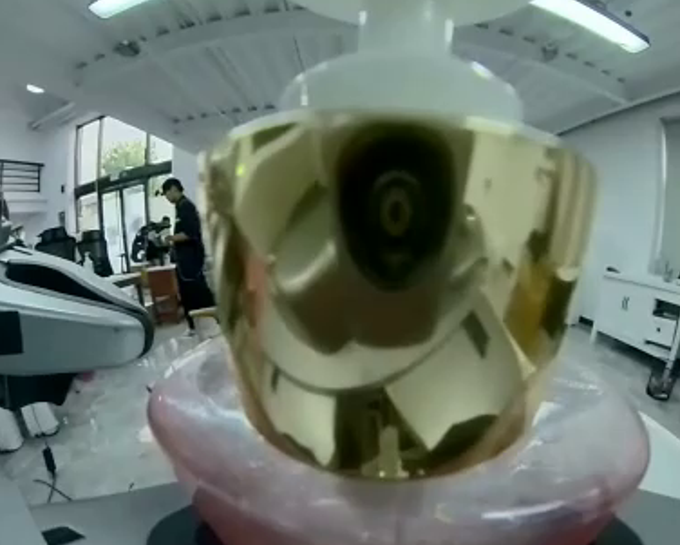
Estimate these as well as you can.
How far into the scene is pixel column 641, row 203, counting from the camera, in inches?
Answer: 70.3 inches
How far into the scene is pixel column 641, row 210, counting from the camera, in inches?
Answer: 70.4 inches
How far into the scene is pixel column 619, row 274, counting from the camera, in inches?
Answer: 68.0 inches
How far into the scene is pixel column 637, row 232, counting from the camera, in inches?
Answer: 72.5 inches
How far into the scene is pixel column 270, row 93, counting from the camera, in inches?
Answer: 130.6 inches
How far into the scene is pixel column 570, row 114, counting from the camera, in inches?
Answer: 101.8 inches
